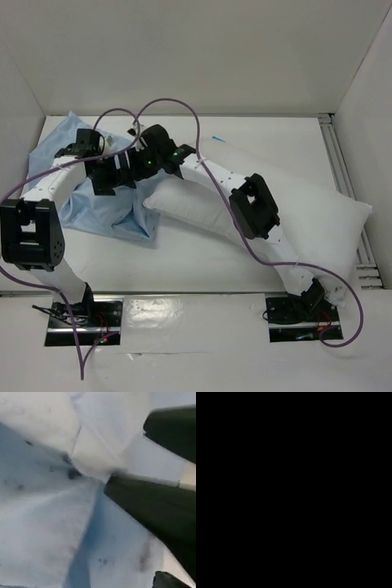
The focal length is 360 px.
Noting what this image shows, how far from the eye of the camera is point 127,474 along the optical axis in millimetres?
235

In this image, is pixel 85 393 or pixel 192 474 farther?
pixel 192 474

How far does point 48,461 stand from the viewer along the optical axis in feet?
0.63

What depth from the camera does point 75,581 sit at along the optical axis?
0.717 ft

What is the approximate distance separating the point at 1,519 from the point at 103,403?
86 millimetres

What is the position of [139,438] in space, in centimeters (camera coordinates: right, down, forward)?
(2.5, -3.1, 22.8)

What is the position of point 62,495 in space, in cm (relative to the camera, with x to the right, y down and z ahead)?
(-2.0, 0.3, 20.1)

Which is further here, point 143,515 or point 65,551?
point 65,551

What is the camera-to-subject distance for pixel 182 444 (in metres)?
0.14

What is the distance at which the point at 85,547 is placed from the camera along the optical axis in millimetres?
215

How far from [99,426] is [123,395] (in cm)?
2.3

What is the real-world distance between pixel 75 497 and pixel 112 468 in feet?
0.09

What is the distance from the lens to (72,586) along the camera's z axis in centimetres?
22.0

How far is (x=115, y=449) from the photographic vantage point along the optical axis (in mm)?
218

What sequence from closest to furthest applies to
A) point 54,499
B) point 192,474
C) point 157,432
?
point 157,432
point 54,499
point 192,474

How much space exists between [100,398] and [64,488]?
54mm

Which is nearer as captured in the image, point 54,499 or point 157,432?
point 157,432

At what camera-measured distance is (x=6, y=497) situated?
0.621ft

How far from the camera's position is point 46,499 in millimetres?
198

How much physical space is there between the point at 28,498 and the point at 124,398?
3.14 inches

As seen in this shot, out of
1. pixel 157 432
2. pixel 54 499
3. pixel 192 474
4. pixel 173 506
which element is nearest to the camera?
pixel 173 506

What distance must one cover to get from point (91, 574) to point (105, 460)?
0.07m

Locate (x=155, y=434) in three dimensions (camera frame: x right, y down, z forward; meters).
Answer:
(0.022, -0.021, 0.144)
